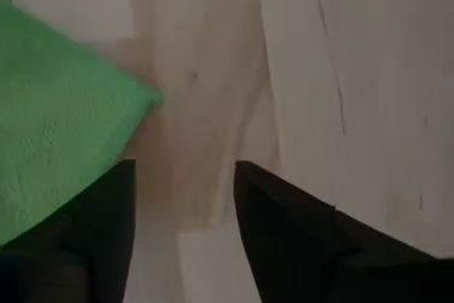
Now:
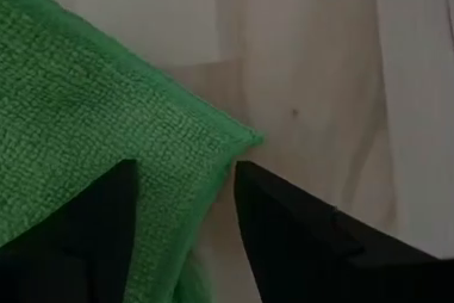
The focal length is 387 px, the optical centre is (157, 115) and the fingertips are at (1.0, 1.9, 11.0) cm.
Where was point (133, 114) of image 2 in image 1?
[65, 79]
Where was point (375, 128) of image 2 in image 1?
[260, 88]
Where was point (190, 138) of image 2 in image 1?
[110, 97]
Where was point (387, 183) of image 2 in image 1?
[272, 132]
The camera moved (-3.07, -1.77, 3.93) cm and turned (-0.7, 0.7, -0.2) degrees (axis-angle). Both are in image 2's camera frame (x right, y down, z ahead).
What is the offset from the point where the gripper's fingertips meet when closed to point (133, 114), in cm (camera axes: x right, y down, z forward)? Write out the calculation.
Match in image 1: (65, 79)
Lens distortion: small
With the camera's turn undone = (65, 79) rotated by (0.7, -0.7, 0.2) degrees = (60, 74)
Disparity in x = 60 − 133 = -73 px
Pixels from centre = 60 − 157 = -97 px
Depth = (focal length × move right − pixels from centre × move ahead) ÷ disparity = (387 × (-3.07) − (-97) × 3.93) ÷ (-73) = (-1188.09 − (-381.21)) ÷ (-73) = -806.88 ÷ (-73) = 11.1 cm
Right of the camera = (x − centre x) × depth ÷ focal length = (133 − 157) × 11.1 ÷ 387 = -0.7 cm
Down from the camera = (y − centre y) × depth ÷ focal length = (114 − 115) × 11.1 ÷ 387 = 0.0 cm
Offset = (right, down, depth) − fingertips = (-0.7, 0.0, 11.1) − (1.0, 1.9, 11.0) = (-1.7, -1.9, 0.1) cm
Between the fingers? maybe
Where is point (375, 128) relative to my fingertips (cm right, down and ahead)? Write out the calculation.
Match in image 1: (260, 88)
Lens distortion: small
With the camera's turn undone = (260, 88) rotated by (0.7, -0.7, 0.2) degrees = (255, 84)
Disparity in x = 255 − 375 = -120 px
Pixels from centre = 255 − 157 = 98 px
Depth = (focal length × move right − pixels from centre × move ahead) ÷ disparity = (387 × (-3.07) − 98 × 3.93) ÷ (-120) = (-1188.09 − 385.14) ÷ (-120) = -1573.23 ÷ (-120) = 13.1 cm
Right of the camera = (x − centre x) × depth ÷ focal length = (375 − 157) × 13.1 ÷ 387 = 7.4 cm
Down from the camera = (y − centre y) × depth ÷ focal length = (128 − 115) × 13.1 ÷ 387 = 0.4 cm
Offset = (right, down, depth) − fingertips = (7.4, 0.4, 13.1) − (1.0, 1.9, 11.0) = (6.4, -1.5, 2.1) cm
Between the fingers? no
